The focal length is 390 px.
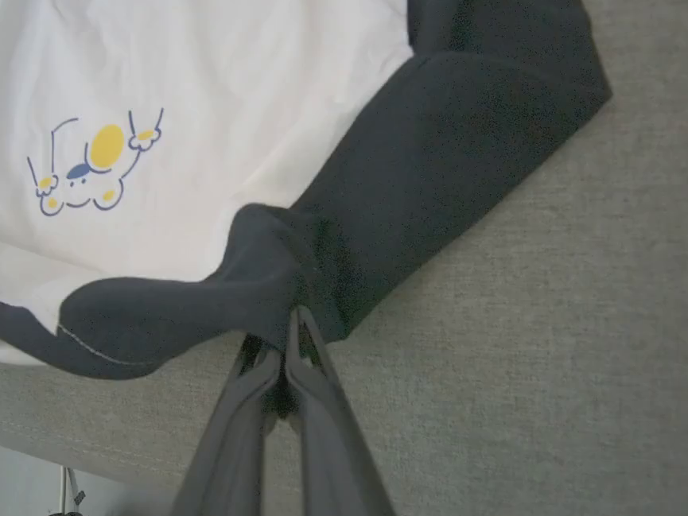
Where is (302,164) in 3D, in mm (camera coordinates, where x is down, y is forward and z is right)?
(-37, 156, -17)

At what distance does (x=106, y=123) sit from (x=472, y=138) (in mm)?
179

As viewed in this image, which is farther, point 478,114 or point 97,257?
point 97,257

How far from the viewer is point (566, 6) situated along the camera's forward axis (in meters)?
0.158

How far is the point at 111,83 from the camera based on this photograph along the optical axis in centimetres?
19.9

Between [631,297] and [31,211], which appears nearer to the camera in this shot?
[631,297]

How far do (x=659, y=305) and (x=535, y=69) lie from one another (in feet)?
0.296

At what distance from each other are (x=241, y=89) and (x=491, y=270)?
0.437 feet

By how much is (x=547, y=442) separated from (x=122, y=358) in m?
0.140

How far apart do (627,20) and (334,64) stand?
10.8 centimetres

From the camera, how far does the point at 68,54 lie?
212 mm

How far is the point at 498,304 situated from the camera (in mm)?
145

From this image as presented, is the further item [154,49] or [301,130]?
[154,49]

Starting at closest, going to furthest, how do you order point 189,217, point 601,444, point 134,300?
point 134,300, point 601,444, point 189,217

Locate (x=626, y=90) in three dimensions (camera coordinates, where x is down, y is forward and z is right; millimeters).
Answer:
(-59, 150, 98)

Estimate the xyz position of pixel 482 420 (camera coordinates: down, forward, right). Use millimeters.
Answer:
(56, 142, 47)

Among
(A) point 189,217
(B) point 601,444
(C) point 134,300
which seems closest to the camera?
(C) point 134,300

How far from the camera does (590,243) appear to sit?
0.142 metres

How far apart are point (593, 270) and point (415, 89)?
0.277ft

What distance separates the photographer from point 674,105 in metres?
0.147

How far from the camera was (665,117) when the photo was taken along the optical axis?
0.146 meters

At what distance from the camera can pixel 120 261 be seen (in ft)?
0.582

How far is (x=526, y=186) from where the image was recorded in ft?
0.488
